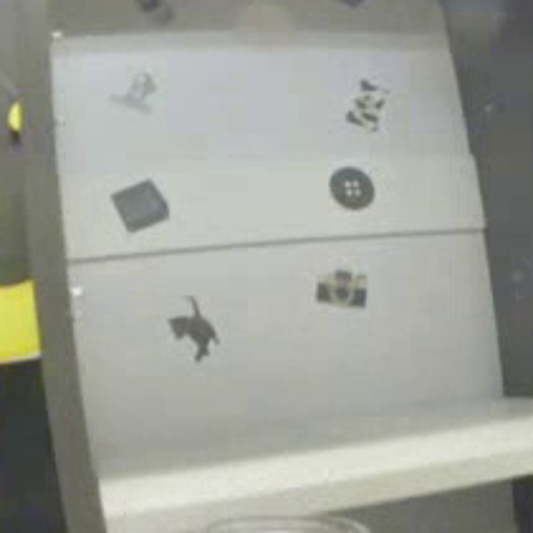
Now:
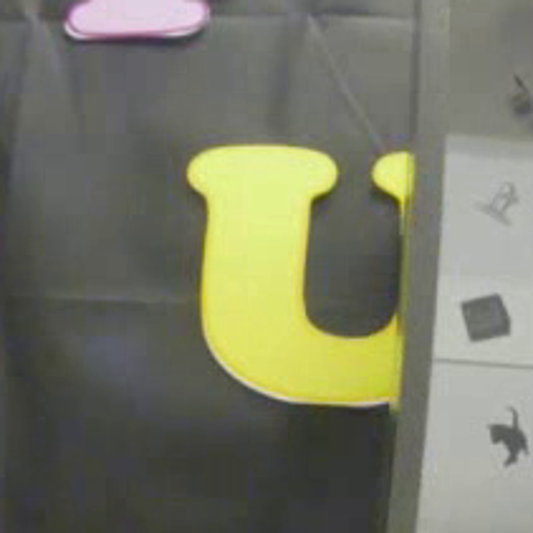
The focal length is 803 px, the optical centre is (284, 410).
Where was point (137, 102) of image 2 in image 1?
out of view
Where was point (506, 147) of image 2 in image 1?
[135, 41]
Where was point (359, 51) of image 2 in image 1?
out of view
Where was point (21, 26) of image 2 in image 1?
out of view
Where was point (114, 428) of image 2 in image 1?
out of view
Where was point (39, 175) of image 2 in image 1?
out of view
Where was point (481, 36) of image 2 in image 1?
out of view
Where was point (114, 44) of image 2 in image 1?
out of view
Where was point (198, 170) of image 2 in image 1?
out of view
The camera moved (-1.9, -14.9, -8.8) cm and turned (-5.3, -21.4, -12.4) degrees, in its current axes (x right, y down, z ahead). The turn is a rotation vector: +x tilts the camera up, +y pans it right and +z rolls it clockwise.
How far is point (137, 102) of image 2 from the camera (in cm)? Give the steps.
Same point in image 1: out of view, so can't triangulate
Depth by eye ≈ 89.5 cm
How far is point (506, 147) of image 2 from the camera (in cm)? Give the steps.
Same point in image 1: (135, 41)
Lens distortion: too large to triangulate
Depth by eye ≈ 66.9 cm
